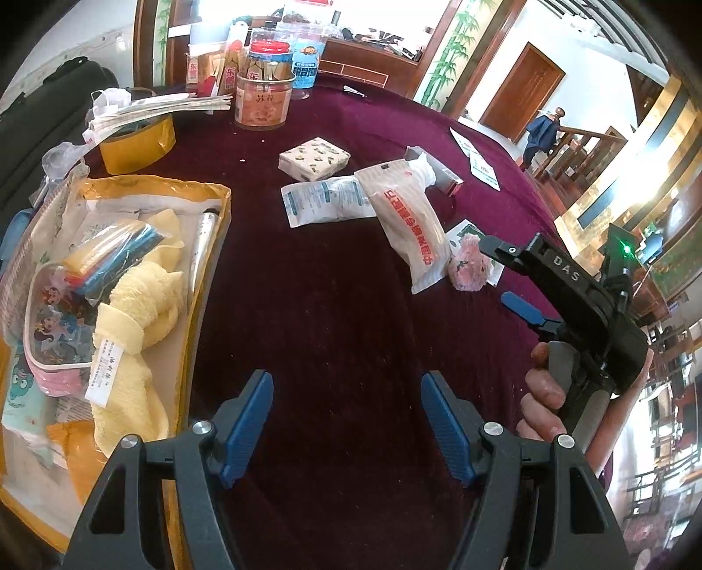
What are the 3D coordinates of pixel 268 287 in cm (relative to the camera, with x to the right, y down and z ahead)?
(-6.1, -1.1, 20.3)

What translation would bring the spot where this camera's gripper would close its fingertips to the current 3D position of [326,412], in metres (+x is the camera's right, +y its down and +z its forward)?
(-0.013, 0.039, 0.039)

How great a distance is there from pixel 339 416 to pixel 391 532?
0.097 meters

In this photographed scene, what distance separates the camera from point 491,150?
0.569 meters

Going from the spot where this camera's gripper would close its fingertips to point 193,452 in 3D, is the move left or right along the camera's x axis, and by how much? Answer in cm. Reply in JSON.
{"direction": "left", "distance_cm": 4.4}

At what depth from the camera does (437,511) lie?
149 mm

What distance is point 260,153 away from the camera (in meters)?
0.287

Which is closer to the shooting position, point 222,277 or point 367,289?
point 222,277

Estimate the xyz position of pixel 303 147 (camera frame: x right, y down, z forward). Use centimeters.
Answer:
(-5.1, -18.2, 27.6)

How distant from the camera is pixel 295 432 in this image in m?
0.157

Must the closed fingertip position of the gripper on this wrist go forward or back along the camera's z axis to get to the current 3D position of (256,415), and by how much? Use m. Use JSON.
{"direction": "back", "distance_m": 0.038}

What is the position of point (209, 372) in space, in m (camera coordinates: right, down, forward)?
(-0.091, 0.046, 0.158)

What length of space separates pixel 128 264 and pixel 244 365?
0.109 meters

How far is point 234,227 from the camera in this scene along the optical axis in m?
0.222

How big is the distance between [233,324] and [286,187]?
16.0 centimetres

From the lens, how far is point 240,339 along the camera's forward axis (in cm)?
17.7

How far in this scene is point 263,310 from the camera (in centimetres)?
19.3

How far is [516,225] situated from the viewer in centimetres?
38.9

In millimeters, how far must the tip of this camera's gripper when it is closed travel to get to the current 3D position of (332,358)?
61

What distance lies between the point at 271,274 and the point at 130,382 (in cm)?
13.7

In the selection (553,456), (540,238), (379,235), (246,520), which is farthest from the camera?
(379,235)

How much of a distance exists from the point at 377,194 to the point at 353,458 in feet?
0.694

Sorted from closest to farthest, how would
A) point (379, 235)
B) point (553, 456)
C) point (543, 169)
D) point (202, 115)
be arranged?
1. point (553, 456)
2. point (379, 235)
3. point (202, 115)
4. point (543, 169)

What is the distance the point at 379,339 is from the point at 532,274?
0.129 meters

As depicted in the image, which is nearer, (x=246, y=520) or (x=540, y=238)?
(x=246, y=520)

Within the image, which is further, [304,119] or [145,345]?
[304,119]

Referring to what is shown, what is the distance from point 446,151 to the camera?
45.4 centimetres
